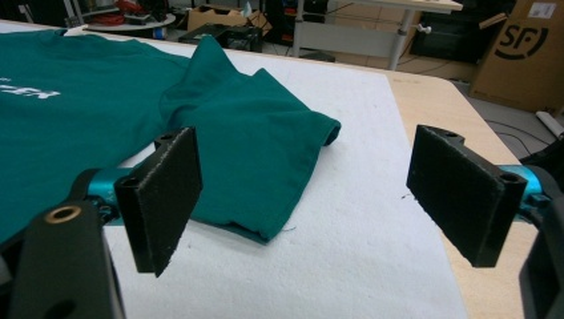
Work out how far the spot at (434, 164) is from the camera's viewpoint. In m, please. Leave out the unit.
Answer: 0.098
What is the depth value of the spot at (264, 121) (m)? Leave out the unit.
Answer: 0.238
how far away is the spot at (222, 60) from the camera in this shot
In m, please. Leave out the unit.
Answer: 0.318
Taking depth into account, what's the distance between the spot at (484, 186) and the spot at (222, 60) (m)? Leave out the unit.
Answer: 0.294
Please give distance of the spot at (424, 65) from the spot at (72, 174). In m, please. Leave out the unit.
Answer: 2.371
